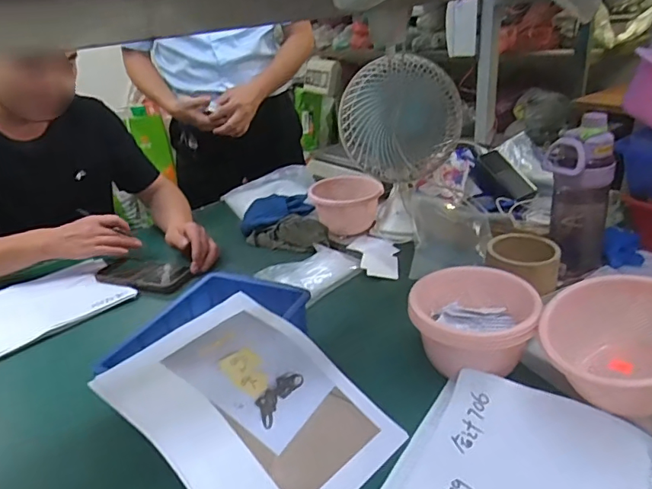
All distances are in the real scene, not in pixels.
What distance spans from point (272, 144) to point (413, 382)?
1.008m

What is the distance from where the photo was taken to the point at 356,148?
2.897 ft

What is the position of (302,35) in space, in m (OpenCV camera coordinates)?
(-0.066, -0.571, 1.353)

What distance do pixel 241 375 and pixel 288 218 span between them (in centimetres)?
49.5

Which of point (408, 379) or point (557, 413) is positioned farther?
point (408, 379)

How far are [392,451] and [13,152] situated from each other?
895 millimetres

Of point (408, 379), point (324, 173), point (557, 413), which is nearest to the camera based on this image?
point (557, 413)

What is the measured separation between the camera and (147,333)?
66.6 cm

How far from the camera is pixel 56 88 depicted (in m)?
0.942

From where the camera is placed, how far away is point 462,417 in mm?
555

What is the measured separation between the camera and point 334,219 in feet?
3.229

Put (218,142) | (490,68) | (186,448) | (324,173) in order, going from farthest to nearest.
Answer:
(218,142) > (324,173) > (490,68) > (186,448)

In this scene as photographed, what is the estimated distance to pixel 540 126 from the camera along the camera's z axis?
244.8 centimetres

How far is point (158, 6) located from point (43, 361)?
0.617 m

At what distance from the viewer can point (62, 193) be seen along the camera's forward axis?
40.43 inches

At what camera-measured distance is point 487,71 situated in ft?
3.555

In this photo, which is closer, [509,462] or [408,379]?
[509,462]

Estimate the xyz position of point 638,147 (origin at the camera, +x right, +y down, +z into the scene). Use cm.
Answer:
(49.8, -15.5, 78.8)

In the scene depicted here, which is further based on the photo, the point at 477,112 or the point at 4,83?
the point at 477,112

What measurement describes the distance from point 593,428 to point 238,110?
1.004 meters

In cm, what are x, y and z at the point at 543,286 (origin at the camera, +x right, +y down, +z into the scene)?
(30.2, 5.9, 68.7)

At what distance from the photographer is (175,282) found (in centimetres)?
89.3

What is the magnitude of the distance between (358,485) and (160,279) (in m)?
0.556
